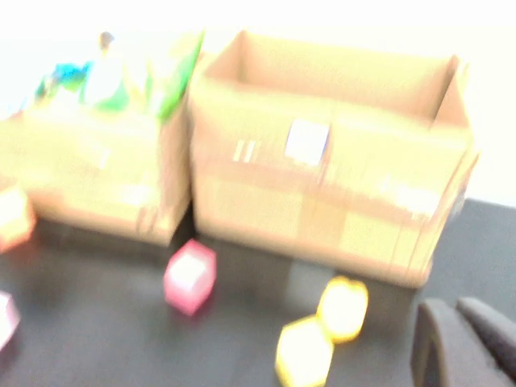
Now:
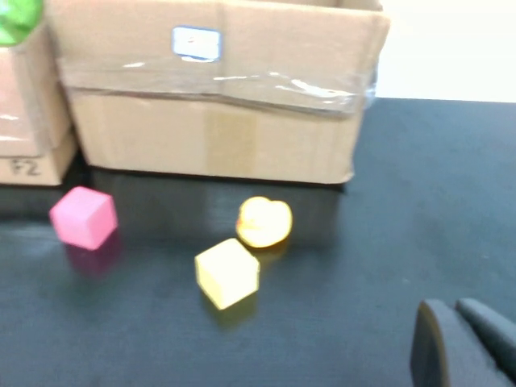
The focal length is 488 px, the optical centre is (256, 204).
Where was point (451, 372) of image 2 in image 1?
on the gripper
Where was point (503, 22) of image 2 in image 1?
out of view
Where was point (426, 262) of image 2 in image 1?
hidden
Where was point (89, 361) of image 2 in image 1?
out of view
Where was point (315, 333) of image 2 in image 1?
out of view
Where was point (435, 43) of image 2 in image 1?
out of view
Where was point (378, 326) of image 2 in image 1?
out of view
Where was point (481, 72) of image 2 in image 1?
out of view
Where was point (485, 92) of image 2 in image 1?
out of view
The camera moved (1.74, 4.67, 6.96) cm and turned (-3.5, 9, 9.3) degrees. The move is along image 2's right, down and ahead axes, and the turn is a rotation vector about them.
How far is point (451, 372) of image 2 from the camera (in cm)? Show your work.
In image 1: it moves with the camera, so can't triangulate
Estimated depth ≈ 8.6 cm
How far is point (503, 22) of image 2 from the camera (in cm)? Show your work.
In image 1: out of view, so can't triangulate
Estimated depth ≈ 62.6 cm
